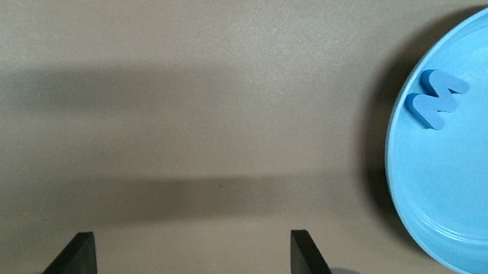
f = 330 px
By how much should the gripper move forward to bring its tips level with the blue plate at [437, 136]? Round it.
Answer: 8 cm
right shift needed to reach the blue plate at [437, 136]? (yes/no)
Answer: Yes
